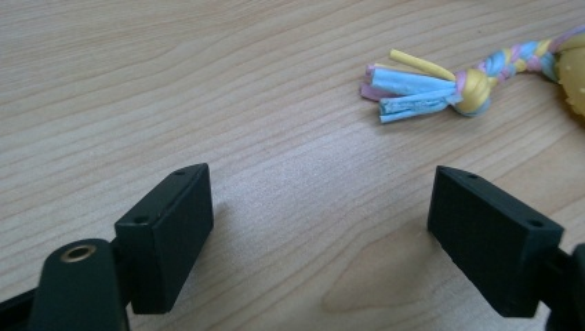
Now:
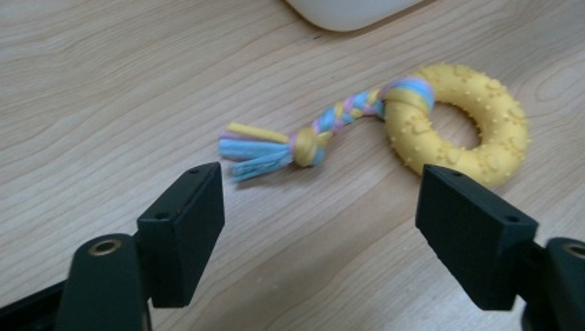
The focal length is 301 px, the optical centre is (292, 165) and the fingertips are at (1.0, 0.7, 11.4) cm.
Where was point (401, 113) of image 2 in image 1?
out of view
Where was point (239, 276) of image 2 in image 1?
[393, 227]
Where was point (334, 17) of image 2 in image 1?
out of view
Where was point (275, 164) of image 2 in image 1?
[438, 103]
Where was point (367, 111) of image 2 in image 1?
[533, 64]
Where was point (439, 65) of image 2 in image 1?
out of view
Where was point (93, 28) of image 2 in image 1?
out of view
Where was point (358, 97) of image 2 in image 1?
[525, 46]
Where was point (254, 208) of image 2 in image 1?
[404, 155]
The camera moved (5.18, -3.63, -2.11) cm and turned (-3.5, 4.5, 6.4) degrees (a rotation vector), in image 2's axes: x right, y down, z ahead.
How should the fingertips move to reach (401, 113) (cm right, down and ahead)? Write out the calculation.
In image 1: out of view, so can't triangulate
Depth ≈ 14.3 cm
Right of the camera = (x − centre x) × depth ÷ focal length = (401 − 292) × 14.3 ÷ 301 = 5.2 cm
Down from the camera = (y − centre y) × depth ÷ focal length = (113 − 165) × 14.3 ÷ 301 = -2.5 cm
Offset = (right, down, depth) − fingertips = (5.2, -2.5, 14.3) − (1.0, 0.7, 11.4) = (4.2, -3.2, 2.9) cm
Between the fingers? no
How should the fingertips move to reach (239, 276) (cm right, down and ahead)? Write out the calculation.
In image 1: (393, 227)
Lens distortion: small
Without the rotation = (393, 227) rotated by (3.5, -4.5, -6.4) degrees = (372, 197)
Shift in x = 372 − 239 = 133 px
Pixels from centre = 372 − 292 = 80 px
Depth = (focal length × move right − pixels from centre × move ahead) ÷ shift = (301 × 5.18 − 80 × (-2.11)) ÷ 133 = (1559.18 − (-168.8)) ÷ 133 = 1727.98 ÷ 133 = 13.0 cm
Right of the camera = (x − centre x) × depth ÷ focal length = (239 − 292) × 13.0 ÷ 301 = -2.3 cm
Down from the camera = (y − centre y) × depth ÷ focal length = (276 − 165) × 13.0 ÷ 301 = 4.8 cm
Offset = (right, down, depth) − fingertips = (-2.3, 4.8, 13.0) − (1.0, 0.7, 11.4) = (-3.3, 4.1, 1.6) cm
Between the fingers? no
